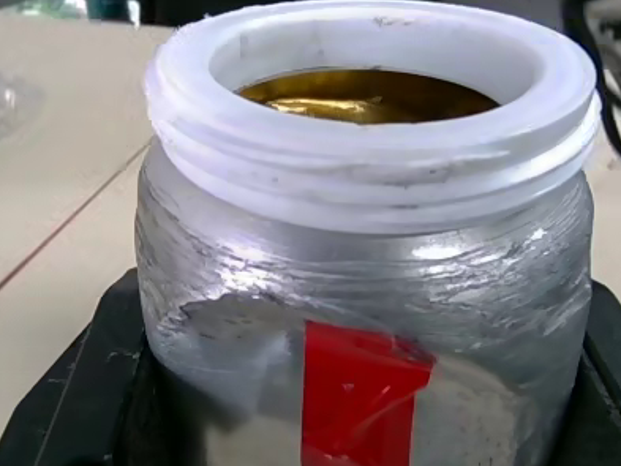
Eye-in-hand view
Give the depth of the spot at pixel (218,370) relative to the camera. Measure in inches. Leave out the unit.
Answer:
2.4
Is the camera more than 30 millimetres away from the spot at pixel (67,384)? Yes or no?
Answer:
Yes.
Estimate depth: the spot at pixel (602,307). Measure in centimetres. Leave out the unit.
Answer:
7.5
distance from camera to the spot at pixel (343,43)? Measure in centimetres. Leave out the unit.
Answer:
7.4
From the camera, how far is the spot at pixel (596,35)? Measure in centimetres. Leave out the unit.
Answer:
24.4
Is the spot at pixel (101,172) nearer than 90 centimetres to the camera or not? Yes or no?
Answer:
Yes.
